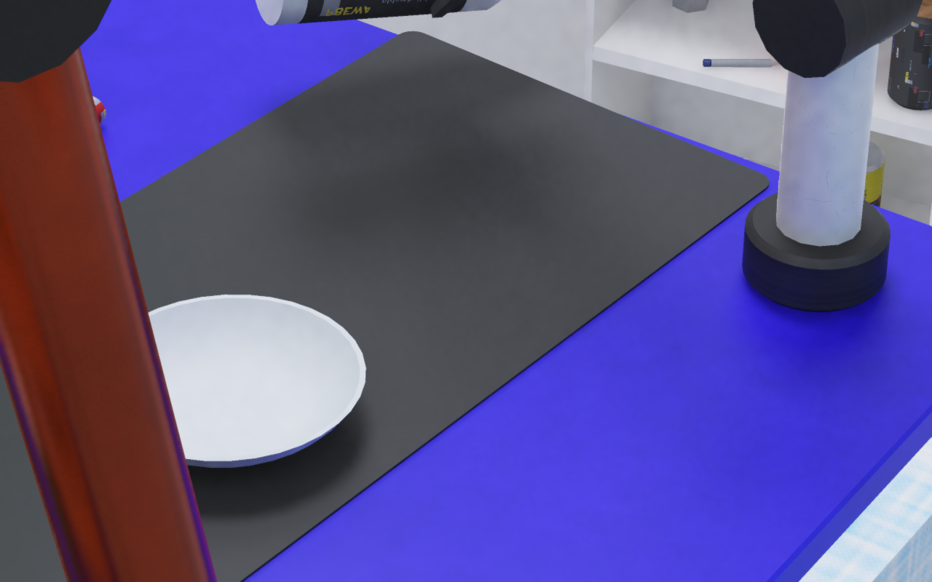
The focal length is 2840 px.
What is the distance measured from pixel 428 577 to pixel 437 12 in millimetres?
430

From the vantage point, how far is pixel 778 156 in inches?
131.74

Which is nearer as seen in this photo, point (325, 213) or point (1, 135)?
point (1, 135)

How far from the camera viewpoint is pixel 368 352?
59.48 inches

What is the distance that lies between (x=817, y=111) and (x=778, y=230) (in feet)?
0.28

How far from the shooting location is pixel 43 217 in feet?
2.95

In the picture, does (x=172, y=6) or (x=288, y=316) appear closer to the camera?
(x=288, y=316)

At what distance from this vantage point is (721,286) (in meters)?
1.56

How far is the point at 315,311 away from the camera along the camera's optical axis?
1.49 meters

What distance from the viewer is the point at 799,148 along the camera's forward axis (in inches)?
59.35

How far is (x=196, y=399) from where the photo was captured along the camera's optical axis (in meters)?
1.47

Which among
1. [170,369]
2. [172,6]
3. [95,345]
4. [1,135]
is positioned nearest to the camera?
[1,135]

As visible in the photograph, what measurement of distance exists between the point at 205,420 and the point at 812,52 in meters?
0.36

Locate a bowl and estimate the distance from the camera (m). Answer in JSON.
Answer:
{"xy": [254, 376], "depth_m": 1.487}

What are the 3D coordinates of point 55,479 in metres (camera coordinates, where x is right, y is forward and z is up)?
(-0.142, 0.980, -0.065)

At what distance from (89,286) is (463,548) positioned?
0.49m

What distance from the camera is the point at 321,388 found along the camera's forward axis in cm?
147.0

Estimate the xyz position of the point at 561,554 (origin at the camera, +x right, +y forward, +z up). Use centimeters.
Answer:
(4.6, 137.9, -12.8)
